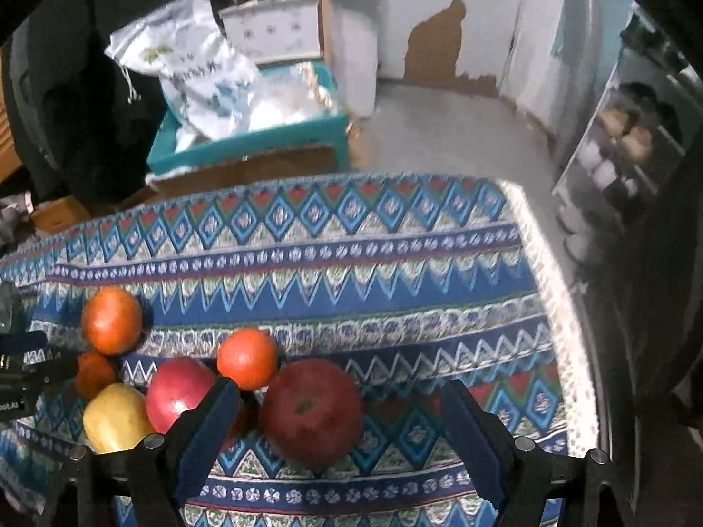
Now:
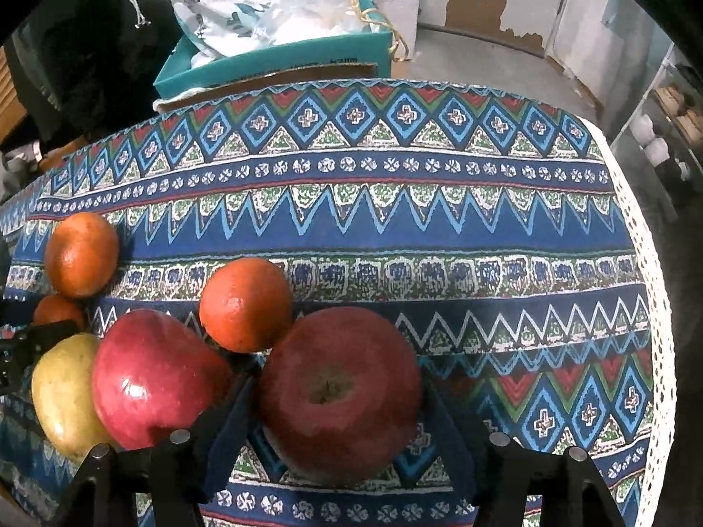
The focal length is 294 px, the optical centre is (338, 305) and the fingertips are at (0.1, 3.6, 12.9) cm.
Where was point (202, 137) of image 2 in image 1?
[200, 229]
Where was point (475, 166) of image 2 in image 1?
[404, 245]
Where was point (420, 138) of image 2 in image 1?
[362, 228]
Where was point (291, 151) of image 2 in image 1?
[269, 243]
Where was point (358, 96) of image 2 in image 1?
[316, 196]
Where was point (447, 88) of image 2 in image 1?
[384, 181]
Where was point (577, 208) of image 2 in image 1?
[487, 265]
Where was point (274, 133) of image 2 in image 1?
[256, 229]
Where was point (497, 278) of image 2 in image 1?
[419, 329]
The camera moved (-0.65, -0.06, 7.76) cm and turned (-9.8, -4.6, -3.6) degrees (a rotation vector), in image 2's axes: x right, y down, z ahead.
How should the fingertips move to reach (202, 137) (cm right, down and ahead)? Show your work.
Match in image 1: (200, 229)
Lens distortion: too large to triangulate
Estimated depth ≈ 18.3 cm
Right of the camera ≈ -10.5 cm
Down from the camera ≈ -13.1 cm
From the fingertips = (right, down, depth) - fingertips = (-10.5, -13.1, 18.3) - (0.1, 3.6, 12.9) = (-10.6, -16.7, 5.4) cm
Is that point where the fingertips would close? no
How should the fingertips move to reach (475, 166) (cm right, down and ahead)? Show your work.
Match in image 1: (404, 245)
Lens distortion: too large to triangulate
Estimated depth ≈ 16.5 cm
Right of the camera ≈ 9.2 cm
Down from the camera ≈ -9.3 cm
From the fingertips = (right, down, depth) - fingertips = (9.2, -9.3, 16.5) - (0.1, 3.6, 12.9) = (9.1, -12.9, 3.6) cm
Is that point where the fingertips would close? no
